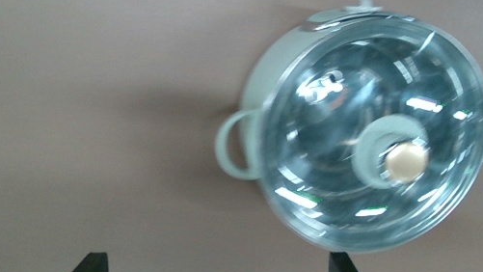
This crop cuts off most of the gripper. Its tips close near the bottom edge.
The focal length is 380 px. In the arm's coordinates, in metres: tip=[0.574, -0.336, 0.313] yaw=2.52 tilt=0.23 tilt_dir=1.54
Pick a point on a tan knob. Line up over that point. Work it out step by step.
Tan knob: pixel (408, 157)
Where the gripper would land: (201, 100)
Gap right in the image ≈ 0.163 m
Gap up in the image ≈ -0.013 m
Image right, in the arm's axes = (cos(yaw), sin(yaw)) = (cos(2.52), sin(2.52)) = (-0.813, 0.582)
Image up, in the arm's axes = (-sin(yaw), cos(yaw)) = (-0.582, -0.813)
Move = gap right × image right + gap up × image up = 0.163 × (-0.813, 0.582) + (-0.013) × (-0.582, -0.813) = (-0.125, 0.105) m
Target = tip + move = (0.574, -0.336) + (-0.125, 0.105) = (0.449, -0.231) m
Distance to move = √((-0.125)² + 0.105²) = 0.163 m
Lined up to begin with (within 0.02 m)? 0.163 ≥ 0.02, so no
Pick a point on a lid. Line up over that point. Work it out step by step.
Lid: pixel (376, 126)
Where the gripper would land: (201, 100)
Gap right in the image ≈ 0.145 m
Gap up in the image ≈ 0.008 m (measured in the arm's xy plane; from this camera angle, the point appears below the landing spot)
Image right, in the arm's axes = (cos(yaw), sin(yaw)) = (cos(2.52), sin(2.52)) = (-0.813, 0.582)
Image up, in the arm's axes = (-sin(yaw), cos(yaw)) = (-0.582, -0.813)
Move = gap right × image right + gap up × image up = 0.145 × (-0.813, 0.582) + 0.008 × (-0.582, -0.813) = (-0.123, 0.078) m
Target = tip + move = (0.574, -0.336) + (-0.123, 0.078) = (0.451, -0.258) m
Distance to move = √((-0.123)² + 0.078²) = 0.146 m
Lined up to begin with (within 0.02 m)? 0.146 ≥ 0.02, so no
